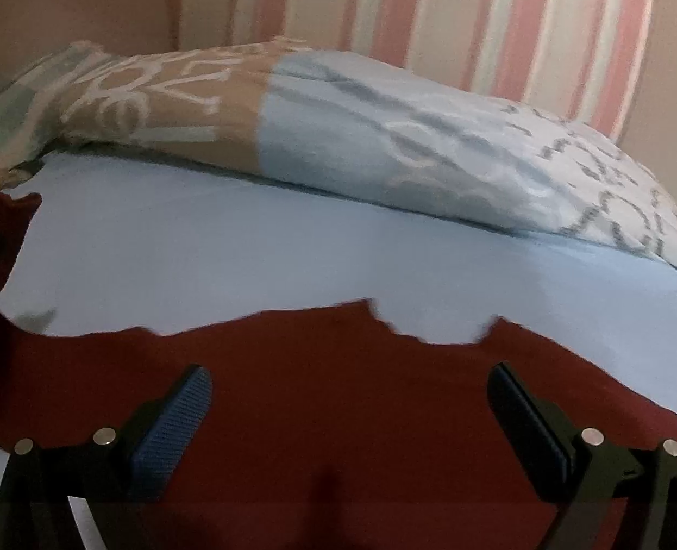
At which pixel can you see the blue sheet, and how far away, in cm?
Answer: [237, 250], 36.8 centimetres
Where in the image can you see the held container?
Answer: I don't see any held container in this image.
Report the depth value at the spot at [444, 272]. (in cm)
Answer: Roughly 38.9 centimetres from the viewpoint.
Give the pixel coordinates of the red sweater.
Answer: [346, 403]
distance camera the pillow at [400, 153]
(in cm)
Answer: It's about 45.0 centimetres away.
